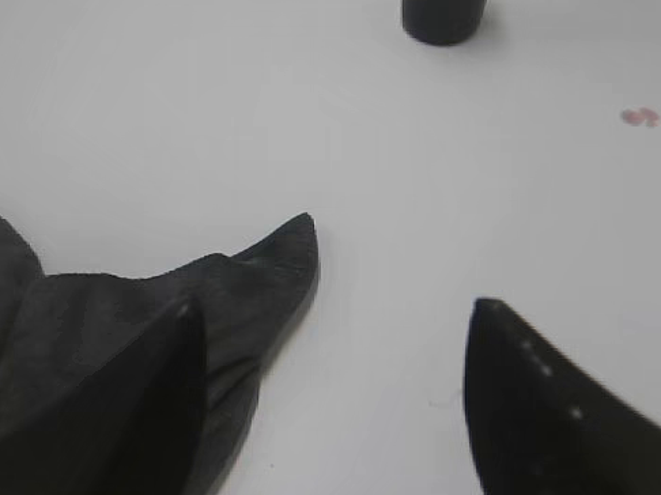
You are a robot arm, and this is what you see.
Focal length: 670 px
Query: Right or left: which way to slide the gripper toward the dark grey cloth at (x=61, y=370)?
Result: left
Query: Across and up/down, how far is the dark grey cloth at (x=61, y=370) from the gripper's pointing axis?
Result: 11.7 centimetres left and 11.1 centimetres down
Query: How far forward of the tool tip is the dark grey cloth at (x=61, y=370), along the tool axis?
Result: roughly 14.3 centimetres
